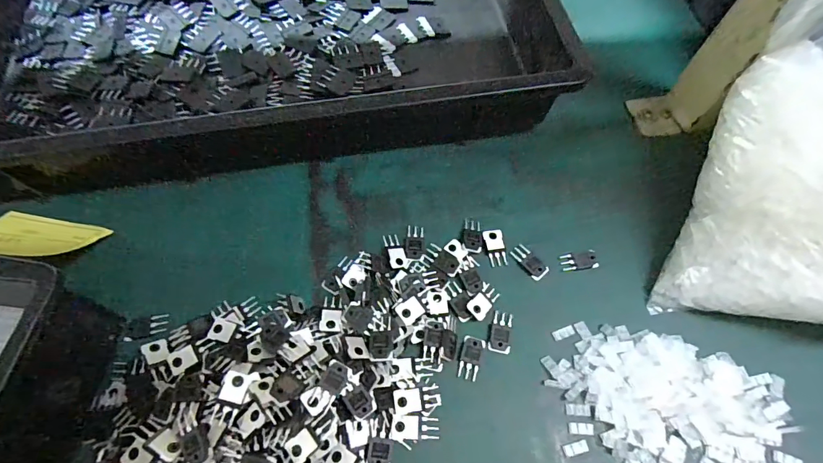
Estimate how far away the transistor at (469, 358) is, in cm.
30.1
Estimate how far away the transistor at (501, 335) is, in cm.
30.9
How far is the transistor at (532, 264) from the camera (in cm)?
33.6
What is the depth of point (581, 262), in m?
0.34
